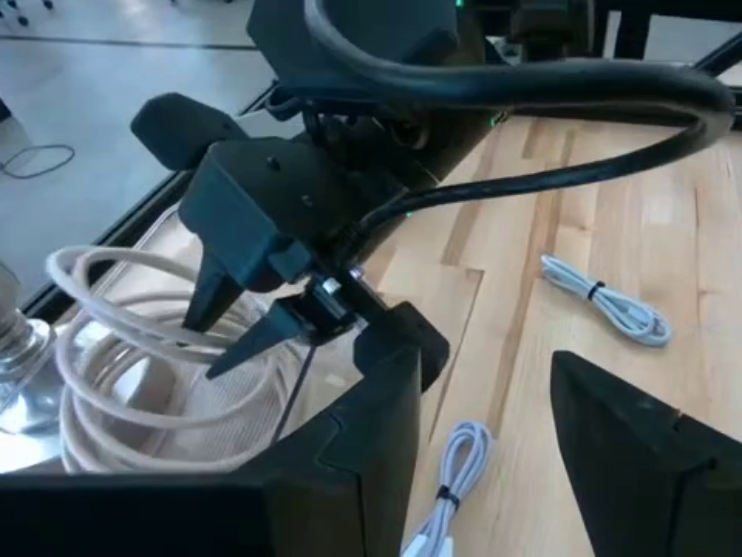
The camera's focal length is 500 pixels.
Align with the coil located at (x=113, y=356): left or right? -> left
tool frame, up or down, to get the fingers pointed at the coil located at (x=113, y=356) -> down
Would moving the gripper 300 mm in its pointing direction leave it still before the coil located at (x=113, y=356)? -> no
